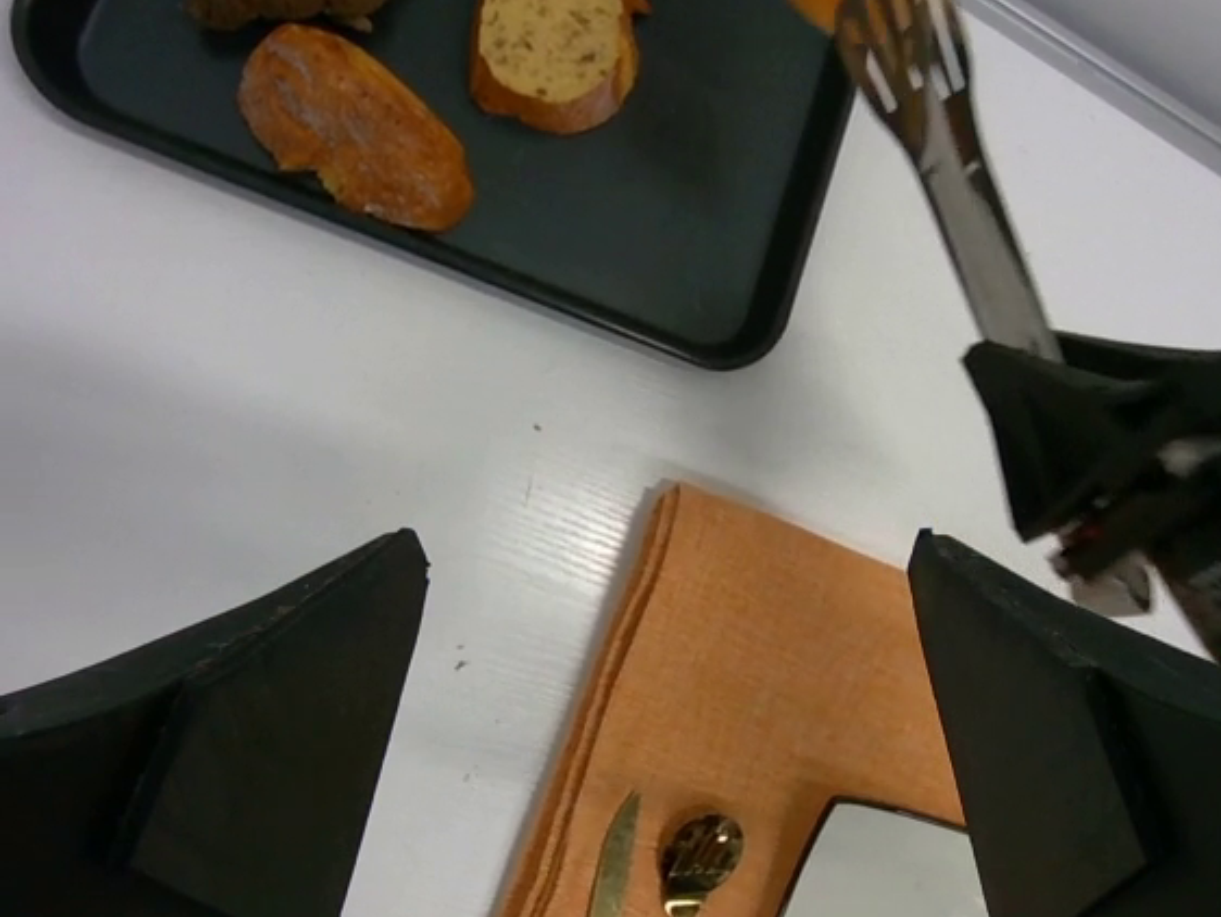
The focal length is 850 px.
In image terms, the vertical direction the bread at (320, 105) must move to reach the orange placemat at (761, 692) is down.
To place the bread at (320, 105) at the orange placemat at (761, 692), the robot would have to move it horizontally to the right in the image.
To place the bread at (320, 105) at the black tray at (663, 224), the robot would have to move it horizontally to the right in the image.
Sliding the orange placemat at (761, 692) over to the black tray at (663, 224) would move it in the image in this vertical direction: up.
